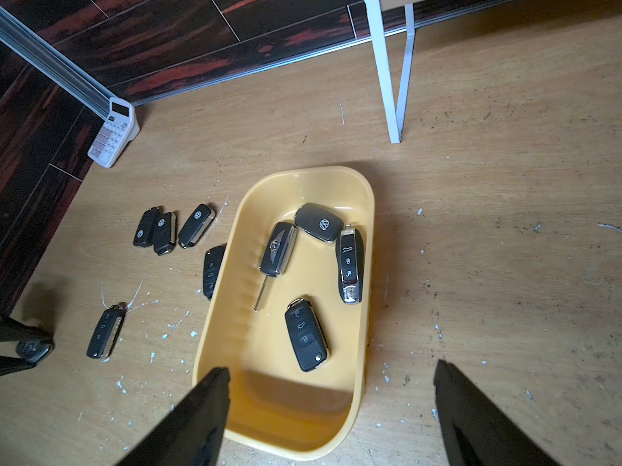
What distance is point column 28, row 49 from the camera at?
Depth: 24.3 inches.
Could you estimate how far point column 217, row 46 is from the camera?
I'd estimate 22.0 inches.
From the camera's point of view, is point column 432, row 253 more than 4.4 inches away?
Yes.
Measure how far point column 221, row 55 and point column 432, row 253 are from each other.
It's about 22.9 inches.
Work out how far point column 22, row 223 is from the camera's viewpoint.
I'd say 24.4 inches.
dist point column 28, row 49 to point column 601, row 399?
That's roughly 42.4 inches.
Identify the one closer to the camera: point column 230, row 285 or point column 221, row 55.
Point column 230, row 285 is the nearer one.
